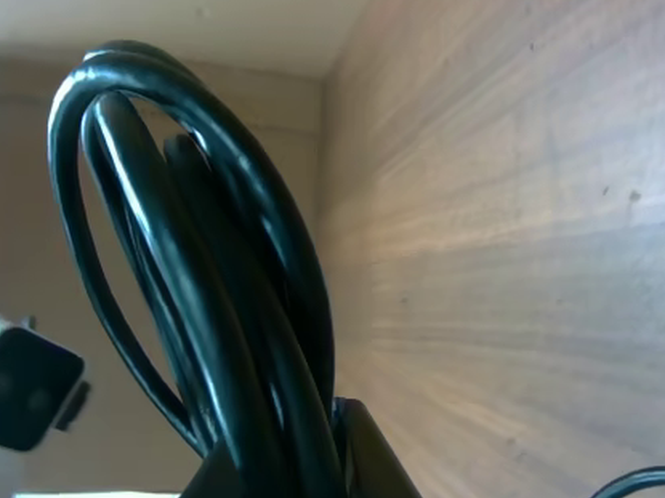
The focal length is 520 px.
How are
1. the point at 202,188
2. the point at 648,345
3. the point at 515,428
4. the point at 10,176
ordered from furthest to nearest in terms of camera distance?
the point at 10,176 > the point at 515,428 > the point at 648,345 > the point at 202,188

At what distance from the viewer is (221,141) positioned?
0.08 m

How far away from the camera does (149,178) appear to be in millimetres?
73

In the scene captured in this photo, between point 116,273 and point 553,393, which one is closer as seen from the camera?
point 553,393

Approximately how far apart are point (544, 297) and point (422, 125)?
269 mm

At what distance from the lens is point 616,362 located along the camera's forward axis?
0.31 metres

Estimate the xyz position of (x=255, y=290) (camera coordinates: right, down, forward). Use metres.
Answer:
(-0.011, 0.006, 0.073)

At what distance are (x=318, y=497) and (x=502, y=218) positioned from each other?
15.19 inches

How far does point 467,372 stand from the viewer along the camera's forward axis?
46.4 cm

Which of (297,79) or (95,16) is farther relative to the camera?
(297,79)

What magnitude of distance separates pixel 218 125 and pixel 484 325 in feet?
1.30

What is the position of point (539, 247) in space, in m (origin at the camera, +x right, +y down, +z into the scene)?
(0.147, -0.001, 0.377)

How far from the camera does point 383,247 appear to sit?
0.67 m

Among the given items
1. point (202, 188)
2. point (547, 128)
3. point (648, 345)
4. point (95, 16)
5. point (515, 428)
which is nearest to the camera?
point (202, 188)

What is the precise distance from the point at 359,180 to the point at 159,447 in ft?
1.93

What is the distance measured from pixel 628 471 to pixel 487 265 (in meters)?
0.18

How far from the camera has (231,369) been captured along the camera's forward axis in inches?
2.59

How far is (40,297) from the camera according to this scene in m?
0.90

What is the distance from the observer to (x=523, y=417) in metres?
0.39

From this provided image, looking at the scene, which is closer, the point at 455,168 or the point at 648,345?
the point at 648,345

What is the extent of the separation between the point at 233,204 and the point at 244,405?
30 millimetres

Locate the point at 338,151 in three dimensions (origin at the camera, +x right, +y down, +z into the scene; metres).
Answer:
(0.010, -0.168, 0.890)

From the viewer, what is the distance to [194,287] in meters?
0.07
